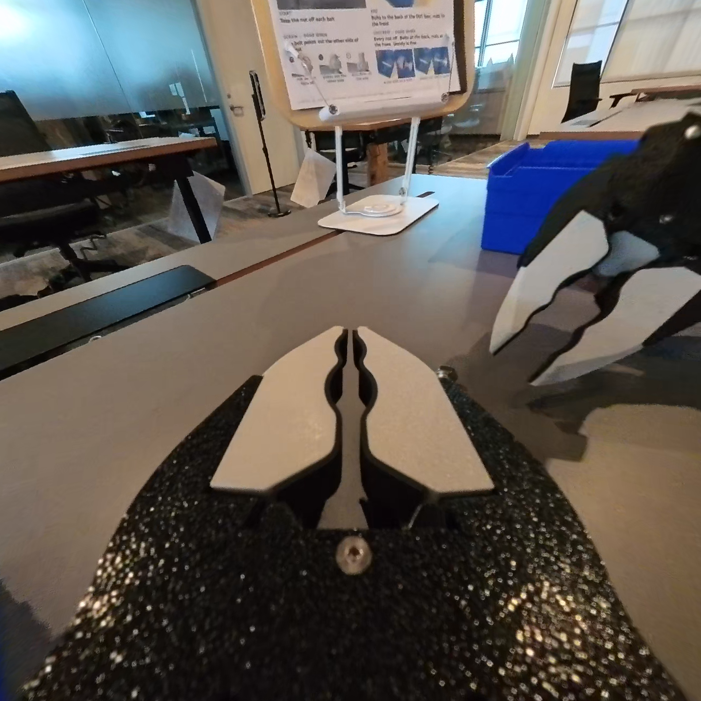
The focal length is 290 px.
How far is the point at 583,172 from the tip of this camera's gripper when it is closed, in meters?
0.335

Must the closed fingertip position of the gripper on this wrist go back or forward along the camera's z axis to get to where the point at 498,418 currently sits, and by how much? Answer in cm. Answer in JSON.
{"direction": "forward", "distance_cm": 6.2}

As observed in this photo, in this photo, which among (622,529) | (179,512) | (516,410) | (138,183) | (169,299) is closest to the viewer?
(179,512)

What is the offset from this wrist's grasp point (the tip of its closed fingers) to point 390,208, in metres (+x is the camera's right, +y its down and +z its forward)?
(0.078, -0.266, 0.426)

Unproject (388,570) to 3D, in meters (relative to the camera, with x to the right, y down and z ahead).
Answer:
(0.006, 0.036, 0.048)

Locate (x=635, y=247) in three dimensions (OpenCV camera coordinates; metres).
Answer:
(0.165, -0.060, 0.171)

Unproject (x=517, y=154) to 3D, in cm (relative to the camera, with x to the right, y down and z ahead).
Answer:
(25.3, -29.6, 44.6)

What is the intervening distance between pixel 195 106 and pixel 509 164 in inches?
153.73

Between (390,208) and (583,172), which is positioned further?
(390,208)

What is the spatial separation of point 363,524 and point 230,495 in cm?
12.2

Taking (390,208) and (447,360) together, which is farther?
(390,208)

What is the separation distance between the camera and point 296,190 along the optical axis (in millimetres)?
2617

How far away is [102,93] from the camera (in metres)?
2.538

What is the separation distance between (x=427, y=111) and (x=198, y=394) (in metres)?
0.554

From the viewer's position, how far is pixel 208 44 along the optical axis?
9.358ft

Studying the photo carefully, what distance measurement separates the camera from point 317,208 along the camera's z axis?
64.1 centimetres

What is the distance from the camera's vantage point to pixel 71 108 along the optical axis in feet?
8.017

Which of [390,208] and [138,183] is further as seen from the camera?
[138,183]

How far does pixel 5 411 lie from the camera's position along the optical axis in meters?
0.243

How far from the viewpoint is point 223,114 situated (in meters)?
3.259

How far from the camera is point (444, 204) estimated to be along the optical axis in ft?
1.963

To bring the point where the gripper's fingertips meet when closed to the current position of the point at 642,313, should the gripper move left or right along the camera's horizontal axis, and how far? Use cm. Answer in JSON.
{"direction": "right", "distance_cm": 15.5}

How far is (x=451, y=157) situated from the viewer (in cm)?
450.8

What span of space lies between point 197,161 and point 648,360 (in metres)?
4.772

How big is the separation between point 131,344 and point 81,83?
3.646 metres

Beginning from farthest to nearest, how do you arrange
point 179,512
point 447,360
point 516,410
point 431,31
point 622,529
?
point 431,31 → point 447,360 → point 516,410 → point 622,529 → point 179,512

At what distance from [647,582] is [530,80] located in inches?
268.04
